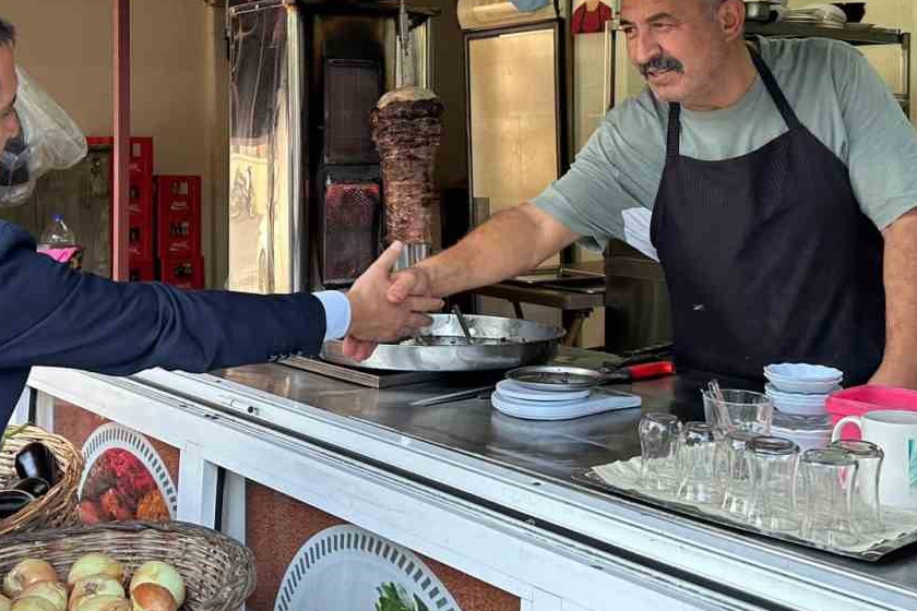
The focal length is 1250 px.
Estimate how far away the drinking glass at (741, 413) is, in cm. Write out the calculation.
Opposite edges: (703, 405), (771, 419)
Real size ≈ 9.7 cm
Apparent size = √((771 − 703)² + (419 − 405)²) = 69 px
Distance = focal length × real size / apparent size = 1250 × 9.7 / 69 = 175.7 cm
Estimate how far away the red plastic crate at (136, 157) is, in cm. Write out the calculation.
Opposite edges: (83, 161), (154, 161)
Real size ≈ 38.4 cm
Apparent size = 154 − 83 = 71 px
Distance = focal length × real size / apparent size = 1250 × 38.4 / 71 = 676.1 cm
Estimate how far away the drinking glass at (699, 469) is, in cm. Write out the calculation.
Opposite edges: (695, 422), (698, 506)
Real size ≈ 11.2 cm
Apparent size = √((698 − 695)² + (506 − 422)²) = 84 px
Distance = focal length × real size / apparent size = 1250 × 11.2 / 84 = 166.7 cm
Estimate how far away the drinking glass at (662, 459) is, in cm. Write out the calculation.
Opposite edges: (660, 412), (656, 492)
Real size ≈ 11.2 cm
Apparent size = √((660 − 656)² + (492 − 412)²) = 80 px
Distance = focal length × real size / apparent size = 1250 × 11.2 / 80 = 175.0 cm
